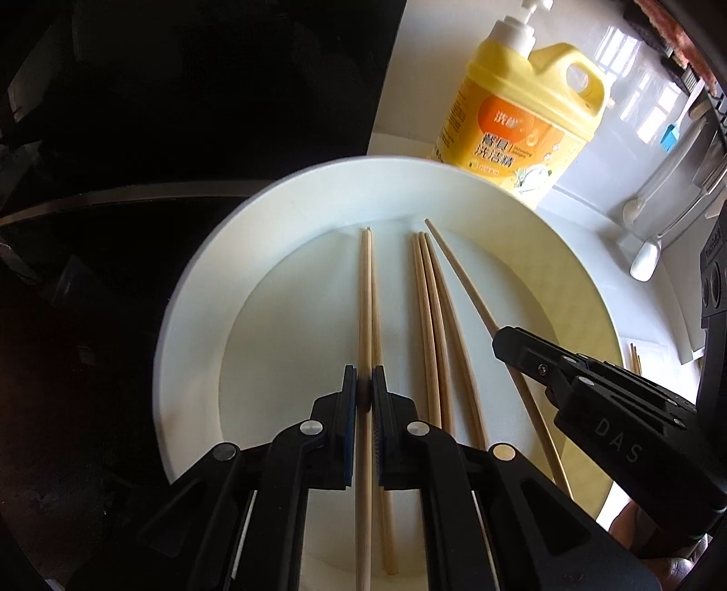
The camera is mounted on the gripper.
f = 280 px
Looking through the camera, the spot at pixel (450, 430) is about 14.7 cm away.
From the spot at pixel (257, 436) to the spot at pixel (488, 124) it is 26.4 cm.
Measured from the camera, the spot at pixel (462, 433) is 15.1 cm away.
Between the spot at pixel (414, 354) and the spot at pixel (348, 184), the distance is 11.7 cm.
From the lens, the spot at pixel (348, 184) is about 17.1 cm away.
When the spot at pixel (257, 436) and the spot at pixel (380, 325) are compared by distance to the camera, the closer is the spot at pixel (257, 436).
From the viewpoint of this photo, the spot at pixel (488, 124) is 16.8 cm away.
